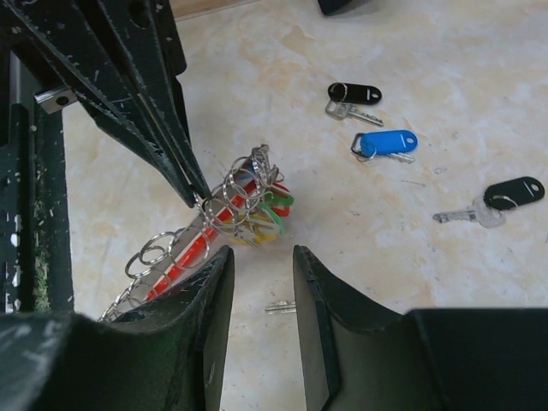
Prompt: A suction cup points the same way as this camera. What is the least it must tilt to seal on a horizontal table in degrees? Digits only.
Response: 22

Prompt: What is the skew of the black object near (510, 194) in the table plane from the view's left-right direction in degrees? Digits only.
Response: 18

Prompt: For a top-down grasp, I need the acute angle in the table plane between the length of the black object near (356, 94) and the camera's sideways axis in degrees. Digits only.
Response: 5

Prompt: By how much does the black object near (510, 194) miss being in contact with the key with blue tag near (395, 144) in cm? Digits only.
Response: 5.9

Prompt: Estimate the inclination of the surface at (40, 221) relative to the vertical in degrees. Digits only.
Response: 82

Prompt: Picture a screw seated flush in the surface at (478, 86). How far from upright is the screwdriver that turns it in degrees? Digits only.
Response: 0

